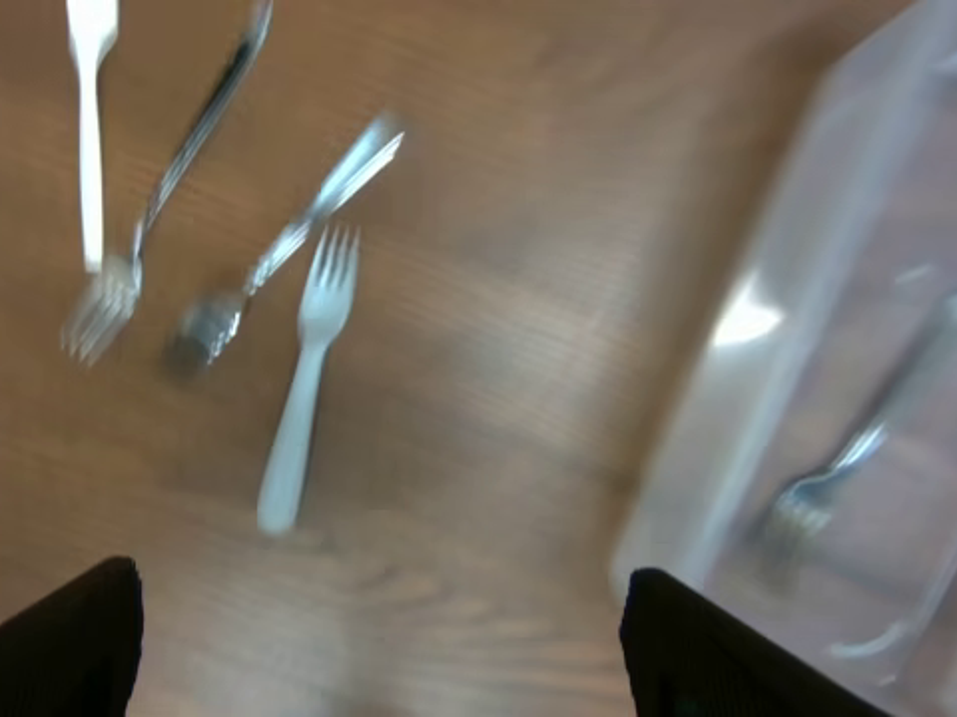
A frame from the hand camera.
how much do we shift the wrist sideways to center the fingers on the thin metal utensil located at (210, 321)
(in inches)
left: 3.7 inches
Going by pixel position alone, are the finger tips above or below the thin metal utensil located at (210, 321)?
below
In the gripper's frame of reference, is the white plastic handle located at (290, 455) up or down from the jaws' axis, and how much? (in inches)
down: 5.0 inches
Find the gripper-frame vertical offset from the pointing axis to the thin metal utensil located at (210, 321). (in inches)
down: 2.4 inches
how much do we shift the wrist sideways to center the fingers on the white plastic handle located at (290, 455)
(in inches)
left: 2.0 inches
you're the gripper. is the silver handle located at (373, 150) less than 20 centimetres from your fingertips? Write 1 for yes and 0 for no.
0
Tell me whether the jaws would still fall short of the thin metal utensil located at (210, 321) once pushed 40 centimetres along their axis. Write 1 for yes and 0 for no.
0
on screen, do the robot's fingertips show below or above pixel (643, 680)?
above
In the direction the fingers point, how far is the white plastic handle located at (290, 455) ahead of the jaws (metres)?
about 0.218 metres
